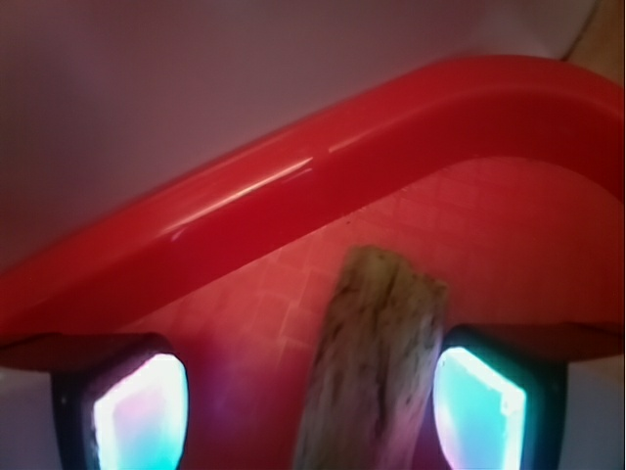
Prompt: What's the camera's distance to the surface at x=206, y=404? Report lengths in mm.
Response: ~80 millimetres

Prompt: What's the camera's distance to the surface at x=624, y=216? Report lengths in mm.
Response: ~80 millimetres

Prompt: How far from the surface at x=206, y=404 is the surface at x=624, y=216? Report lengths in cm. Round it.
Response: ~12 centimetres

